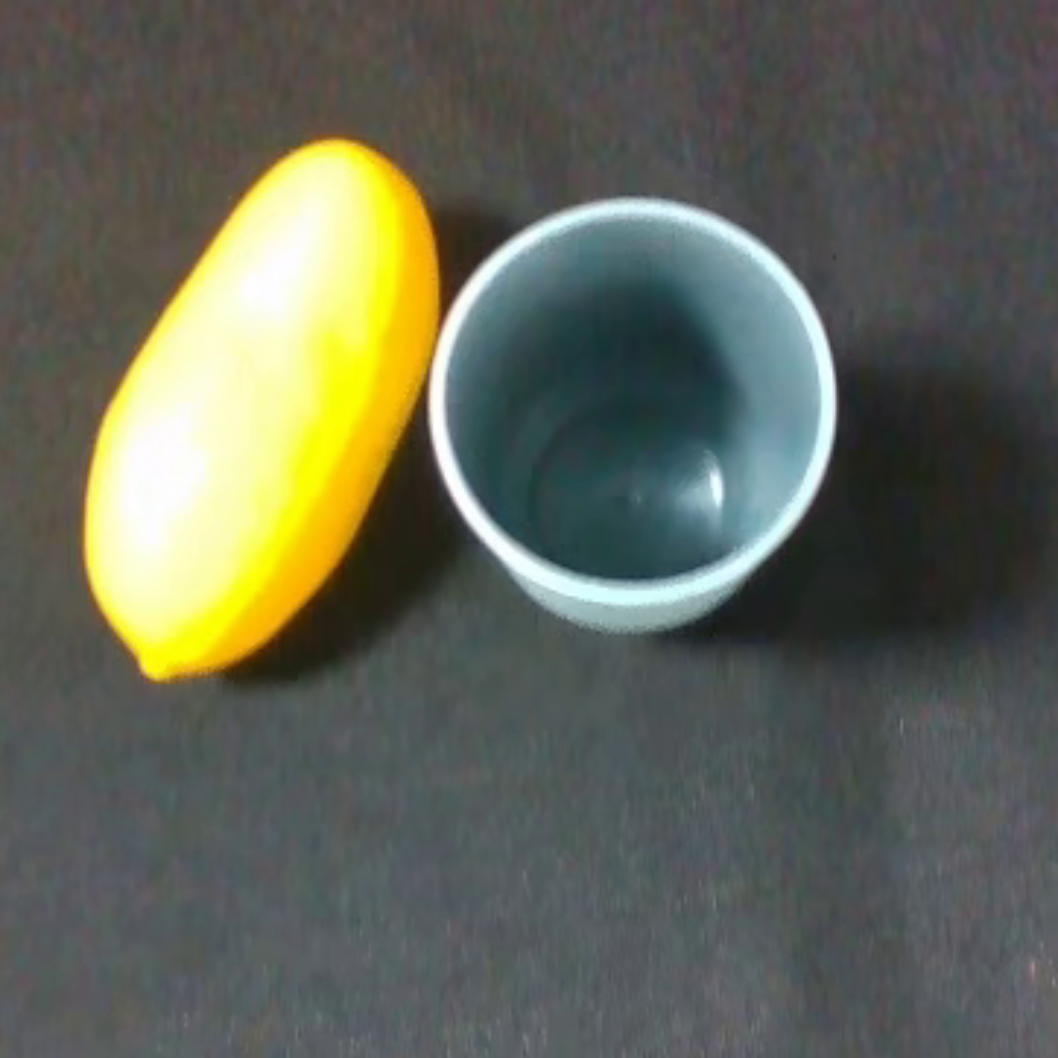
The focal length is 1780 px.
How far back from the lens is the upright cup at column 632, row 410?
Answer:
42.2 centimetres
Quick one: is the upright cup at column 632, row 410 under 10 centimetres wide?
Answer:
Yes
